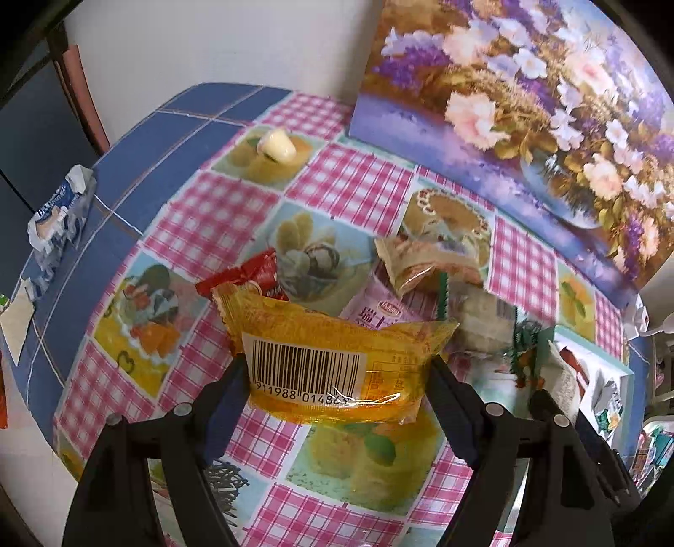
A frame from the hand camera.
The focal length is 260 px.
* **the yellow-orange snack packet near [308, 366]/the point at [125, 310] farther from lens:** point at [125, 310]
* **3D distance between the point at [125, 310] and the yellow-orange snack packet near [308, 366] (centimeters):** 23
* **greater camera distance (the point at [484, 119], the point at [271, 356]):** point at [484, 119]
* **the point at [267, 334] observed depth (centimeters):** 10
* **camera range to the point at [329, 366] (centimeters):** 10
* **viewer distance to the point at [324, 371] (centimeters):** 10
